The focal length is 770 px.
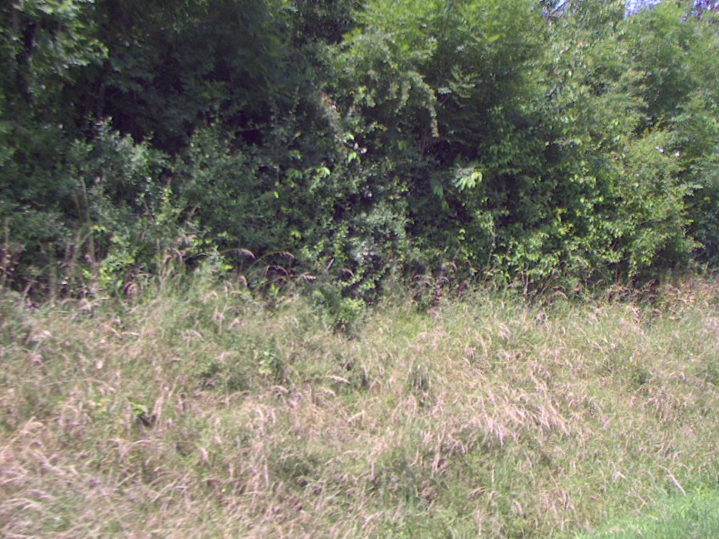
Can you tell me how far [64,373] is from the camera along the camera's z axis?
580 cm

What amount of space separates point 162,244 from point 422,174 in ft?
15.0

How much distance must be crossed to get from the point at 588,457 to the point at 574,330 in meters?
3.27

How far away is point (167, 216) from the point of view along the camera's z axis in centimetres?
739

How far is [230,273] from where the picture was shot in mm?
7727

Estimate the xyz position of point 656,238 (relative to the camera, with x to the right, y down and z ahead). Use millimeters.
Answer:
(5088, -481, 13451)

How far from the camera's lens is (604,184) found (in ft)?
42.0

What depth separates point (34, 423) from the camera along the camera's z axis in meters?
4.82

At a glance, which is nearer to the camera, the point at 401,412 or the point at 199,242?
the point at 401,412

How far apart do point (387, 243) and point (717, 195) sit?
9631mm

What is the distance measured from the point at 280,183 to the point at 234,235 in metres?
1.00

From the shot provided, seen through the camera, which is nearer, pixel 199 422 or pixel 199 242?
pixel 199 422

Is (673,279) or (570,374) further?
(673,279)

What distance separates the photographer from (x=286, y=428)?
19.8 ft

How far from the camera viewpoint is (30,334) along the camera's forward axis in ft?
17.1

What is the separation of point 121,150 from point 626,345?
19.2 feet

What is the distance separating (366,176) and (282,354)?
3492 mm

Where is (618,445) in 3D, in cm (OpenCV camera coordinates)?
(250, 164, 737)

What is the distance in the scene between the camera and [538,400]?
310 inches

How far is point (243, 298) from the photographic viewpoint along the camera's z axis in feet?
26.4

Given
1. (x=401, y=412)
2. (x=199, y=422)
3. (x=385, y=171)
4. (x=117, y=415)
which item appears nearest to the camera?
(x=117, y=415)

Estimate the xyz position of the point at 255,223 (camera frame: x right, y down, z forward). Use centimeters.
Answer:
(-113, -48, 832)

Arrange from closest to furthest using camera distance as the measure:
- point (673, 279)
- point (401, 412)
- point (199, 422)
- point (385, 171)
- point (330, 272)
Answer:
point (199, 422) < point (401, 412) < point (330, 272) < point (385, 171) < point (673, 279)
